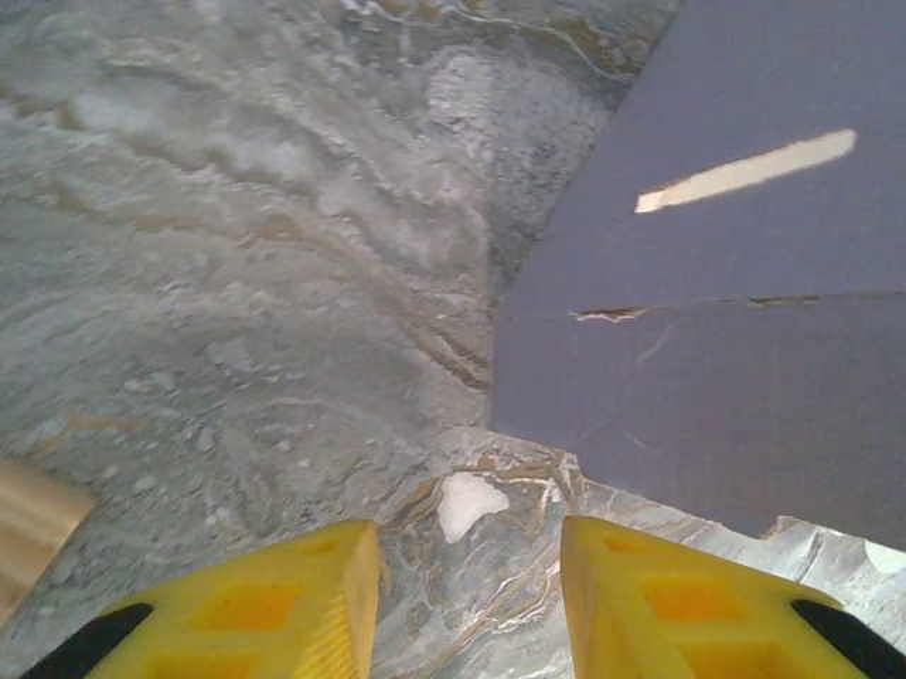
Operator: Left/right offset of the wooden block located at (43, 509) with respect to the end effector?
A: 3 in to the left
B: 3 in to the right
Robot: A: 3 in to the left
